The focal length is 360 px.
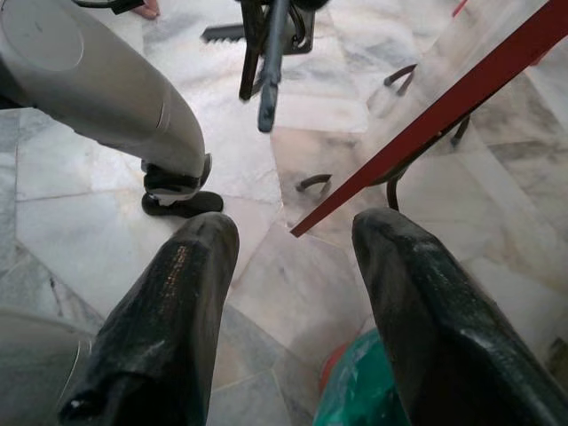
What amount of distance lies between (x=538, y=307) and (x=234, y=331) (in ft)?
2.50

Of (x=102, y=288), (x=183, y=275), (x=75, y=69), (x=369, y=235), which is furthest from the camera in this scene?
(x=102, y=288)

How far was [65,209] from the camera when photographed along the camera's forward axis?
2.681 feet

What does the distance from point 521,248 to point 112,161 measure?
1079mm

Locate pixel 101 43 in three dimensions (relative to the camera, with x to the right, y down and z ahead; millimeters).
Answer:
(-149, -134, 286)

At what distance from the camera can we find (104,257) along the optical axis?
799mm

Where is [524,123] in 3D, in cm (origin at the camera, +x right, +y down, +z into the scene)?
(74.2, -26.7, 110.3)

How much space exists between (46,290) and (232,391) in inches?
17.94

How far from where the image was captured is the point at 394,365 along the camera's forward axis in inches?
3.00

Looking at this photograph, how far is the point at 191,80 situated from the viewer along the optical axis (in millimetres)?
986

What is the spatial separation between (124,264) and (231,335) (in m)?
0.29

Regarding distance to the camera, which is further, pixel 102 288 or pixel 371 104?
pixel 371 104

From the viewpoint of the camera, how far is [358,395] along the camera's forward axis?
1.858ft

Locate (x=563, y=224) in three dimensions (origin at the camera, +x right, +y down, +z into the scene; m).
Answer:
(0.773, 0.040, 0.992)

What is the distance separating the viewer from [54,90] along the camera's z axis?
0.27 meters

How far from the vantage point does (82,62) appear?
0.894 ft

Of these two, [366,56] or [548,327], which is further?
[366,56]

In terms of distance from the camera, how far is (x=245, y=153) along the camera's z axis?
93.7 cm

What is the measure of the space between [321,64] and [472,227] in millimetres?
638

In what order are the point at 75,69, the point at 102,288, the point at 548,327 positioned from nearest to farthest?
the point at 75,69 → the point at 102,288 → the point at 548,327

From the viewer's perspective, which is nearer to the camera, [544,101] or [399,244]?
[399,244]

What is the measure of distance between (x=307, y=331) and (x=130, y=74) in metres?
0.67

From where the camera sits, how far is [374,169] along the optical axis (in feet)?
1.14
